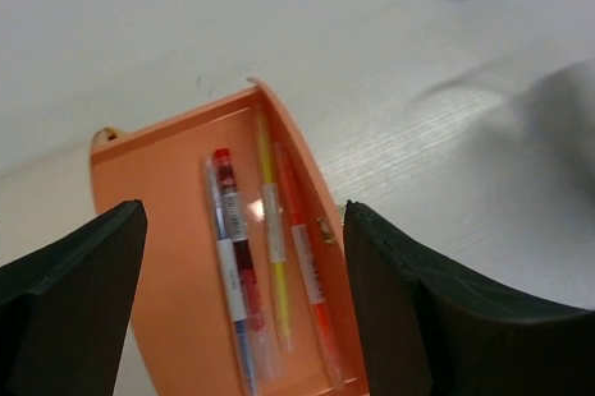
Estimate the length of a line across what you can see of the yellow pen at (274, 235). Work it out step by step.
Actual span ≈ 14.6 cm
Opposite edges: (262, 107), (286, 350)
Span in pixels = sqrt((286 - 262)^2 + (350 - 107)^2) = 244 px
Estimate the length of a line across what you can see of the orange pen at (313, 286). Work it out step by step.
Actual span ≈ 14.6 cm
Opposite edges: (278, 144), (338, 387)
Span in pixels = sqrt((338 - 278)^2 + (387 - 144)^2) = 250 px
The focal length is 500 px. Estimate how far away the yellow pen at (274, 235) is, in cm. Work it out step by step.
Depth = focal length * actual span / span in pixels = 500 * 14.6 / 244 = 29.9 cm
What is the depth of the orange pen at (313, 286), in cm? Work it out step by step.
Depth = focal length * actual span / span in pixels = 500 * 14.6 / 250 = 29.2 cm
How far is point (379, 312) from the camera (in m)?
0.11
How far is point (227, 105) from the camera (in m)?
0.30
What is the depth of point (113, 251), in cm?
12.2
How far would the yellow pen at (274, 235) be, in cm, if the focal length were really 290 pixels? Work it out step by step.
Depth = focal length * actual span / span in pixels = 290 * 14.6 / 244 = 17.4 cm
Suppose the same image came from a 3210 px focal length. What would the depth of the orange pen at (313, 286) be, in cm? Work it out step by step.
Depth = focal length * actual span / span in pixels = 3210 * 14.6 / 250 = 187.5 cm
